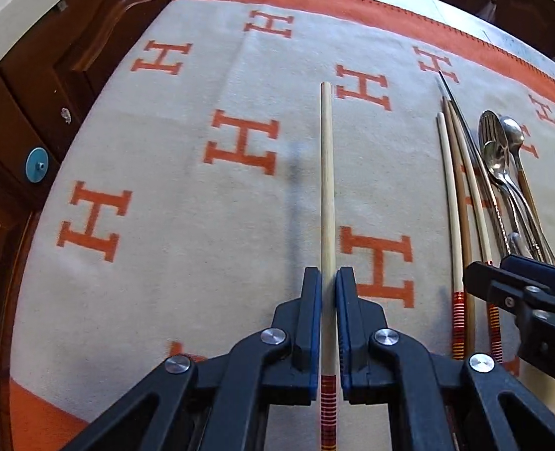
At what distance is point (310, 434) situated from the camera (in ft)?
0.43

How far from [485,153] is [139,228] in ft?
0.82

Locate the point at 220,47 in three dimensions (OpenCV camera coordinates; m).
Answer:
(-0.054, -0.150, 0.229)

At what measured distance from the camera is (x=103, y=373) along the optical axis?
134mm

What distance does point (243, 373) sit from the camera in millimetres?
68

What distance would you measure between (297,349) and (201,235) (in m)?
0.11

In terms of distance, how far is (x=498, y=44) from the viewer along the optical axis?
0.32 meters

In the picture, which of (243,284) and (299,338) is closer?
(299,338)

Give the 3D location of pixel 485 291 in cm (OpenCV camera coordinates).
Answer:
(10.6, 3.7, 13.0)

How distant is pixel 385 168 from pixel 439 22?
28.1cm

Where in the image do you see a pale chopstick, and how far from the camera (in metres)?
(326,171), 0.145 metres

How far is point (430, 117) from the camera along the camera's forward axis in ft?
0.72

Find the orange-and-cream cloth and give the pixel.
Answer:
(174,171)

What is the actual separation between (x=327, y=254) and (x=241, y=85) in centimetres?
15.0

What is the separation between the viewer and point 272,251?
168 millimetres

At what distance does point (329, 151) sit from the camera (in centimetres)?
14.9

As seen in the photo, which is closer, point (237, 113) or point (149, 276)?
point (149, 276)

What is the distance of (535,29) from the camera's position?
57.5 cm

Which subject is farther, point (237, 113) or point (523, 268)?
point (237, 113)
